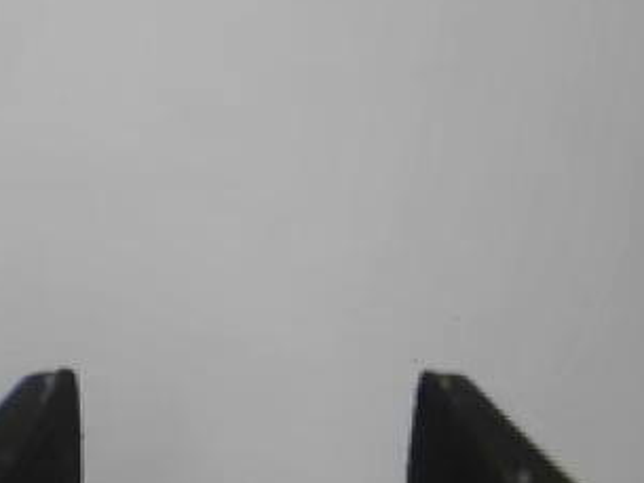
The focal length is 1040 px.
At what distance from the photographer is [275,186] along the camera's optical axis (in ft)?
1.561

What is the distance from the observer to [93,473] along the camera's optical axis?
376mm

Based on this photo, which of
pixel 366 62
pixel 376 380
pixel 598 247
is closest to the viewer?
pixel 376 380

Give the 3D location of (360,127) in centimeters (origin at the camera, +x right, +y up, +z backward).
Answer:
(1.9, 5.6, -50.8)

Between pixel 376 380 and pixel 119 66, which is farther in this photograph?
pixel 119 66

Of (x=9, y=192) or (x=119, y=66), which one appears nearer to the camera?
(x=9, y=192)

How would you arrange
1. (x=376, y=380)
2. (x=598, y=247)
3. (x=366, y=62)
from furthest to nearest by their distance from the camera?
1. (x=366, y=62)
2. (x=598, y=247)
3. (x=376, y=380)

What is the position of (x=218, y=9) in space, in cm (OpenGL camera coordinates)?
(-5.6, 12.6, -55.5)

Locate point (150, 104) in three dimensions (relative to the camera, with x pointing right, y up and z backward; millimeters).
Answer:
(-84, 67, -501)

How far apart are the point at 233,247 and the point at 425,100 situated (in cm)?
13.9

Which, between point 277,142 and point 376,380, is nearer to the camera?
point 376,380

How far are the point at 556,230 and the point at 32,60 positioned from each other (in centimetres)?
26.8

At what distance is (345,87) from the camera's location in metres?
0.525

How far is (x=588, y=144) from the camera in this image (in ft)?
1.701

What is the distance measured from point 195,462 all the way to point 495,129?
0.759 feet

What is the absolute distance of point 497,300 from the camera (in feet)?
1.477

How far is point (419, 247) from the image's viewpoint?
1.521 feet

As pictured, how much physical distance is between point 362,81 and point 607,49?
0.453ft

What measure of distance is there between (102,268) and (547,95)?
247 millimetres

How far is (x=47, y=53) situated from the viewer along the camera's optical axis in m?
0.516

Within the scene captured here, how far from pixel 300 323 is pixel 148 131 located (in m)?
0.128

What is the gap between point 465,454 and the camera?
0.101 metres

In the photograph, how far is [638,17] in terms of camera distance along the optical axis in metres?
0.590
